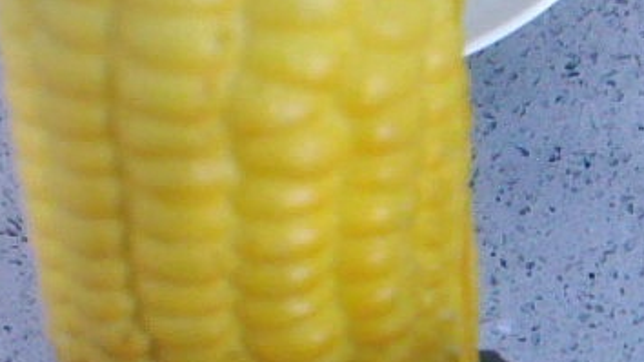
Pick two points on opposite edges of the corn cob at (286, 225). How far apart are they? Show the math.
Actual size ≈ 4.4 cm
Edges: (31, 239), (471, 216)
Size in the image = √((471 − 31)² + (239 − 216)²) = 441 px
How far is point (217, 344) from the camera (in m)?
0.084
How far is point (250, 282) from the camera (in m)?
0.082
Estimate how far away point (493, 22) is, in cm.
22.2
